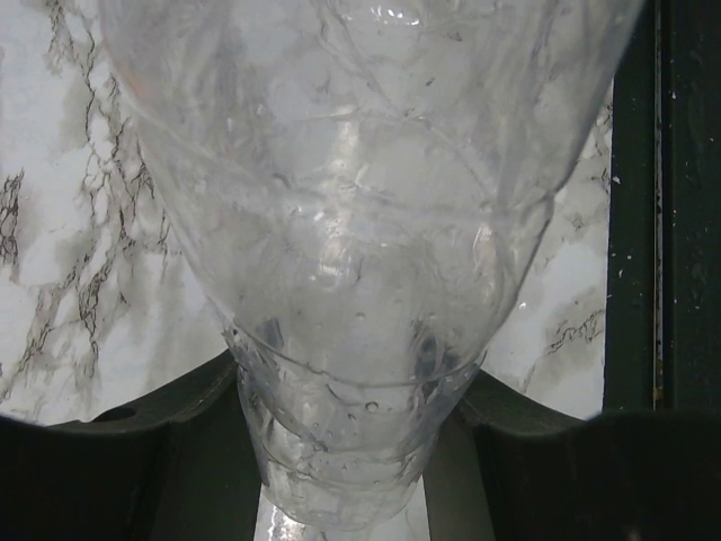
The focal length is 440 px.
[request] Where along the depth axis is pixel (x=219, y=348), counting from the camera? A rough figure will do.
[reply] About 257 mm.
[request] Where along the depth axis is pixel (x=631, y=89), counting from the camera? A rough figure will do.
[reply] About 291 mm.
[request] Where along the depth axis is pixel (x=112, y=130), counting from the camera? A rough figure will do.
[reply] About 290 mm.
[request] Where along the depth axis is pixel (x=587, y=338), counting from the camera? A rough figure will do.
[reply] About 254 mm.
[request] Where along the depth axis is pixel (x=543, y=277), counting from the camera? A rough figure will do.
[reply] About 262 mm.
